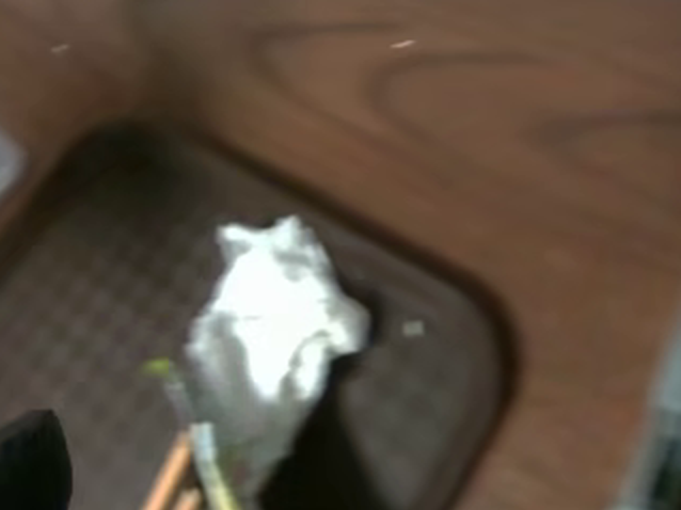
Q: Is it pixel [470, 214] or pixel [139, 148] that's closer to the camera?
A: Pixel [470, 214].
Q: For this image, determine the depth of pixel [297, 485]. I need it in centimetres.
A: 32.5cm.
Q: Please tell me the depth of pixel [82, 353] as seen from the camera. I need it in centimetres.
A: 39.6cm.
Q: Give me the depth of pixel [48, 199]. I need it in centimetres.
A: 44.9cm.
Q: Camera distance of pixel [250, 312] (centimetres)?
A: 33.2cm.
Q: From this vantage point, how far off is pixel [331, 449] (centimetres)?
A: 32.5cm.
